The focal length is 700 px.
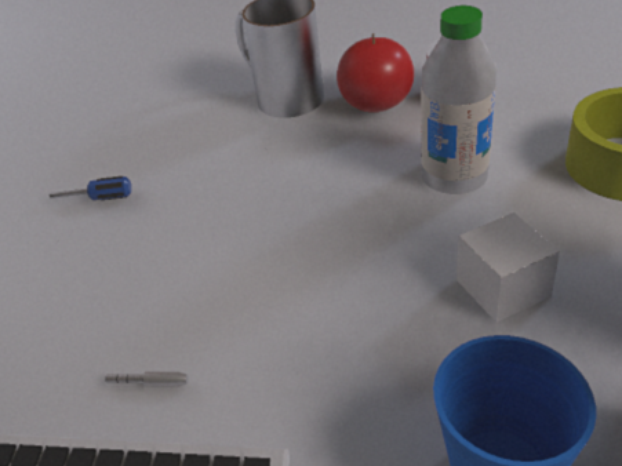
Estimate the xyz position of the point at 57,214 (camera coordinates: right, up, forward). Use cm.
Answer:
(-24.1, 1.8, 64.8)

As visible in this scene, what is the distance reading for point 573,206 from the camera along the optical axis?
0.59m

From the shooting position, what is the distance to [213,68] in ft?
2.67

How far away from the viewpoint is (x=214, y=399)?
0.49 m

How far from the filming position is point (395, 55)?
669mm

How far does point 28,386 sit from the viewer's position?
50.7cm

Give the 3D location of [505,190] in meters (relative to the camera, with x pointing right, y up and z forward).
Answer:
(0.162, 0.036, 0.613)

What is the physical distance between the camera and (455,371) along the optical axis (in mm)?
409

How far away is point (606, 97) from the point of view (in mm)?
616

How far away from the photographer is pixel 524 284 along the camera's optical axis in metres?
0.50

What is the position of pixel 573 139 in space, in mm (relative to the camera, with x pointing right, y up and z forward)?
(213, 77, 600)

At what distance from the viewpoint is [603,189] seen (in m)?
0.59
